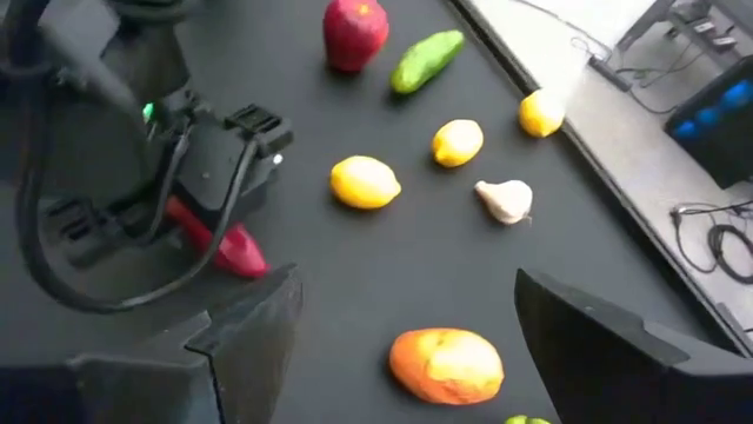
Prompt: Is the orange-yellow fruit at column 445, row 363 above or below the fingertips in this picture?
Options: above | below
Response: below

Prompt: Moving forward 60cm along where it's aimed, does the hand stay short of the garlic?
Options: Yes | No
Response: No

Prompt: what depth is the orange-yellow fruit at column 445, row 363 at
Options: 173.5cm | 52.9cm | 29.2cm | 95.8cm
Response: 29.2cm

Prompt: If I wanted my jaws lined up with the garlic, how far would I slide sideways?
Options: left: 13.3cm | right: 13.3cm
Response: right: 13.3cm

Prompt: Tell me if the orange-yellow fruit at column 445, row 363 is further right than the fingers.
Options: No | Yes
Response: Yes

